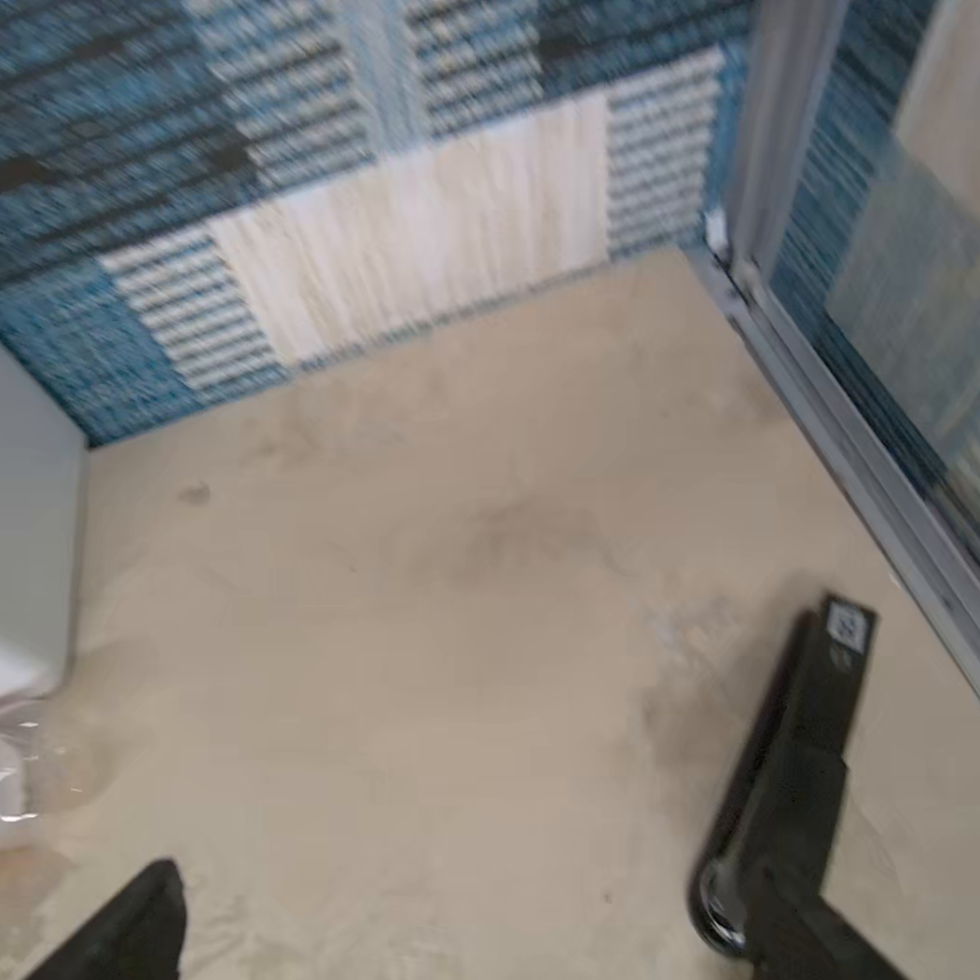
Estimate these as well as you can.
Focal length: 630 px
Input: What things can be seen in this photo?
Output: A black stapler, a white object and some clear plastic sit on a beige surface, next to a blue and cream patterned wall and a metal-framed glass panel.
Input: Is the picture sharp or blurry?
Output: The picture is somewhat blurry, with soft detail across the surface and the objects.
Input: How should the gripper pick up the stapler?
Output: Close the fingers across its narrow sides near the middle of its body, and lift gently without squeezing its top and bottom arms together.
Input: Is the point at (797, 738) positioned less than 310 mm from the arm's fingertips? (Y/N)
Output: Y
